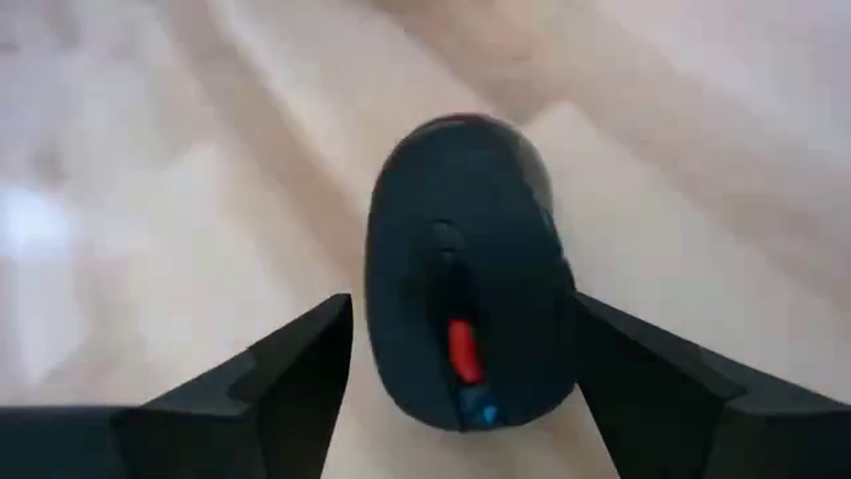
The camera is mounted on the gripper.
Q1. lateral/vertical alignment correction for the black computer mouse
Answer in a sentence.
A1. Lining the jaws up with the black computer mouse requires a translation of 0.2cm to the right and 0.9cm up.

